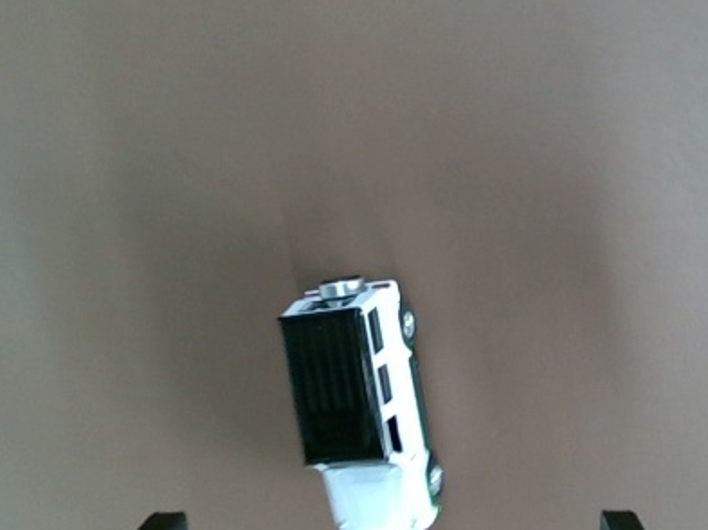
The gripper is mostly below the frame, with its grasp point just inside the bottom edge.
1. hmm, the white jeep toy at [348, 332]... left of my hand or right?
For the white jeep toy at [348, 332], it's left.
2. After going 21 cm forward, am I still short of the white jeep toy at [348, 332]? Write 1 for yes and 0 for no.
0
